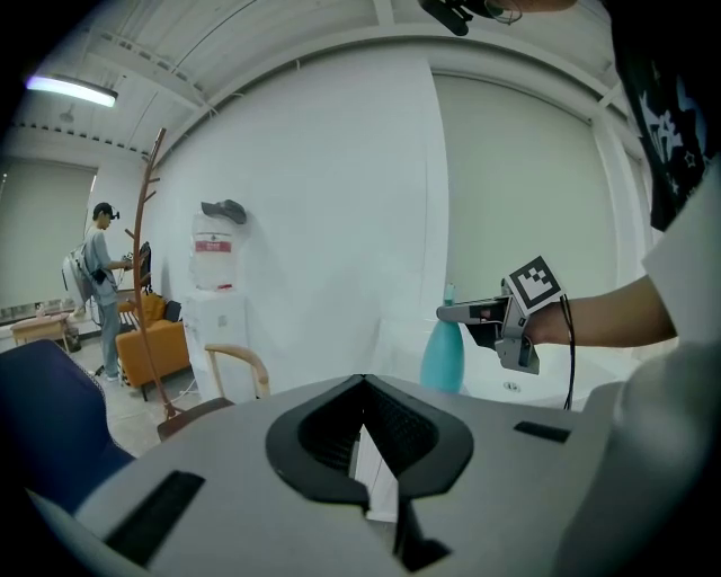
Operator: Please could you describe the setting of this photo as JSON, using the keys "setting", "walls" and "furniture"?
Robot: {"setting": "indoor room", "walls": "white", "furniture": ["orange sofa", "dark blue chair", "wooden coat rack", "chair with a wooden armrest"]}
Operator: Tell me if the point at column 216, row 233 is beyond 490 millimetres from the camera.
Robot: Yes
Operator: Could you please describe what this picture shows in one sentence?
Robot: A wide-angle view over a dark gripper shows an arm wearing a device with a black-and-white square marker next to a teal bottle, with a water dispenser, a wooden coat rack, an orange sofa and a person wearing a backpack in the white room behind.
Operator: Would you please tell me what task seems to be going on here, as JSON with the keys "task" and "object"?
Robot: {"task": "grasping or handling a bottle with a hand-worn gripper device", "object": "teal bottle"}
